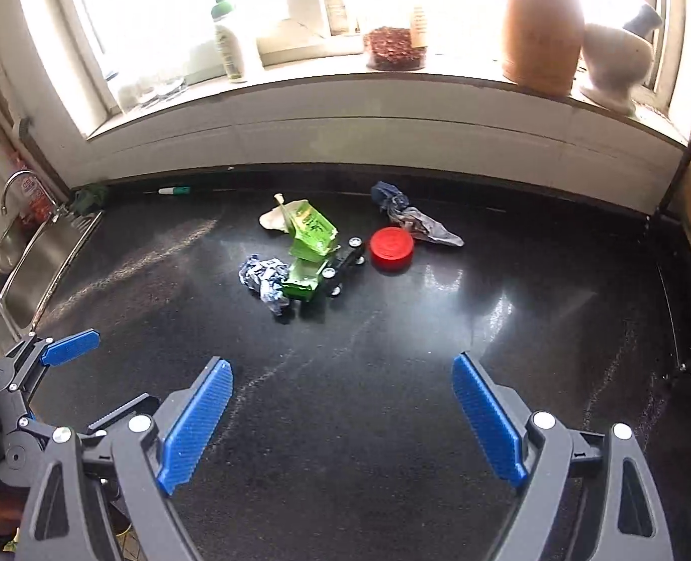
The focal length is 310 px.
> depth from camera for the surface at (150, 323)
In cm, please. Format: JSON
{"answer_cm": 35.4}
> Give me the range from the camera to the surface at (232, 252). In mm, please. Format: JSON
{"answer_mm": 400}
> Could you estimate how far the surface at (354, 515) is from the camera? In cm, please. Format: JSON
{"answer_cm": 20.8}
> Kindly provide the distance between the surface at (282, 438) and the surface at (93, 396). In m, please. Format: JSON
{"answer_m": 0.295}
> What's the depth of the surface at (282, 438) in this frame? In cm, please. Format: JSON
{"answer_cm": 25.8}
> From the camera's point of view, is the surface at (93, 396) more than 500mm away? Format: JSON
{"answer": false}
